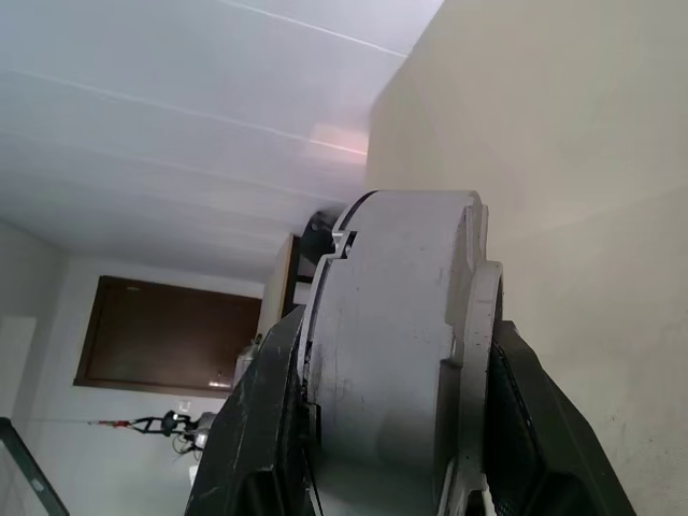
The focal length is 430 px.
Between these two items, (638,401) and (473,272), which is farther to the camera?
(638,401)

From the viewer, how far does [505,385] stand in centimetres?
6.8

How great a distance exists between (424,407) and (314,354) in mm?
20

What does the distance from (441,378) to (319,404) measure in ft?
0.066

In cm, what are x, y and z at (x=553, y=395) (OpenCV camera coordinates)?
(3.4, 2.1, 6.6)

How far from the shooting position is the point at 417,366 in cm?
6.6

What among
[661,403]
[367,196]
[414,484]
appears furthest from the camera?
[661,403]

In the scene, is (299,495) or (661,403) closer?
(299,495)

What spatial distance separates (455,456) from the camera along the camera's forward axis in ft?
0.228

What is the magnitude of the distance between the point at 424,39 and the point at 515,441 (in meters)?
0.712

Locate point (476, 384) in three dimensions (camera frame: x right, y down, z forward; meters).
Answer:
(0.023, 0.021, 0.070)

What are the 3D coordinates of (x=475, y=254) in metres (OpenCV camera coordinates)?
(0.027, -0.001, 0.083)

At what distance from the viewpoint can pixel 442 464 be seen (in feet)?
0.215

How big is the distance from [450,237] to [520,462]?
3.8 cm

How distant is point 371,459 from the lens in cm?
6.7

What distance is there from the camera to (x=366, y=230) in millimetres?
84

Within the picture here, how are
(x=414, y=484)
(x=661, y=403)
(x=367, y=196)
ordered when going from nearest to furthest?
(x=414, y=484) → (x=367, y=196) → (x=661, y=403)

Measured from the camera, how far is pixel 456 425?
69mm

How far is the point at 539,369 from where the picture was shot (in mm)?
70

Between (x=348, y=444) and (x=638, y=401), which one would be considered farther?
(x=638, y=401)

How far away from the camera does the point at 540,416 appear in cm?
6.3

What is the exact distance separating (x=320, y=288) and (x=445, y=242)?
2.4cm

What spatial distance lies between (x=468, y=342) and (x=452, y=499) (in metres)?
0.026
